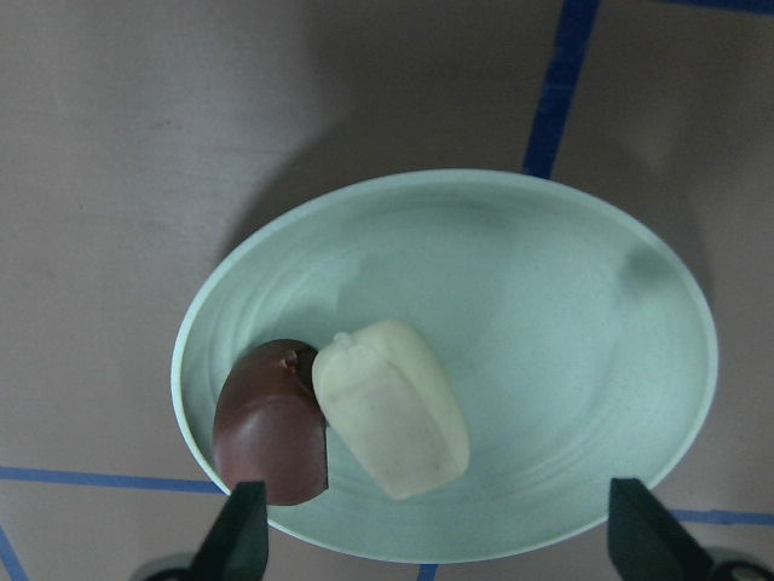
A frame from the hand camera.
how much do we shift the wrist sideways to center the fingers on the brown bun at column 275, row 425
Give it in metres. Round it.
Measured left/right from the fingertips, the brown bun at column 275, row 425 sits 0.05 m left.
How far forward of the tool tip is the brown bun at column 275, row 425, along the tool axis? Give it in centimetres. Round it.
The brown bun at column 275, row 425 lies ahead of the gripper tips, along the gripper axis, by 4 cm.
